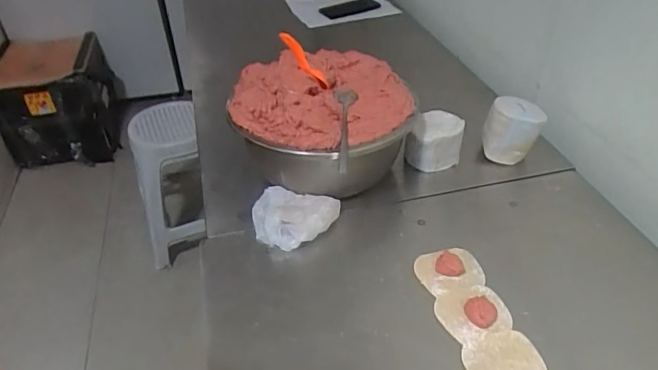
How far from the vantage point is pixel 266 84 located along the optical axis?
2.445ft

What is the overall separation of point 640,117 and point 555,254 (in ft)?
0.85

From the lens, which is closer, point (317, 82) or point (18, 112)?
point (317, 82)

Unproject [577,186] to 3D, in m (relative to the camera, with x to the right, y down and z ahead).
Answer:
(0.383, 0.002, 0.760)

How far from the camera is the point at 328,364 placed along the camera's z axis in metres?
0.55

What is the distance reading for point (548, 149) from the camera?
2.640ft

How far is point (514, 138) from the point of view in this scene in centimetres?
80.6

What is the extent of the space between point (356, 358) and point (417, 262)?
16.5cm

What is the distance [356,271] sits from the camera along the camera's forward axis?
2.148 ft

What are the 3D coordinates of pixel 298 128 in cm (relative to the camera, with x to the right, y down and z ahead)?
(-4.1, -7.8, 67.4)

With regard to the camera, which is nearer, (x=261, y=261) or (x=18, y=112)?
(x=261, y=261)

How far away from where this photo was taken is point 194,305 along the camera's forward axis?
1.55 metres

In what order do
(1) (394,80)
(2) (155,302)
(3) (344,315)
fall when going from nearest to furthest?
(3) (344,315)
(1) (394,80)
(2) (155,302)

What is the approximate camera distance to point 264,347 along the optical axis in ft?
1.86

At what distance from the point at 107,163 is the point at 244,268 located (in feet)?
5.67

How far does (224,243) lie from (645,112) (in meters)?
0.64

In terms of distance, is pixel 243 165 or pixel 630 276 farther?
pixel 243 165

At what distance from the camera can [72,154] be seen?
7.094ft

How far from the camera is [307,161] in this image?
65.9cm

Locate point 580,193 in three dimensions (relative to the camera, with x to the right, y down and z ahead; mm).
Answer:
(379, 13, 742)

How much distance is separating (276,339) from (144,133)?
113.2cm

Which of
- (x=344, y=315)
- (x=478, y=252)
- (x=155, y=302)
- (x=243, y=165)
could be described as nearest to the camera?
(x=344, y=315)

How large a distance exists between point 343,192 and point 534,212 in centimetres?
28.1
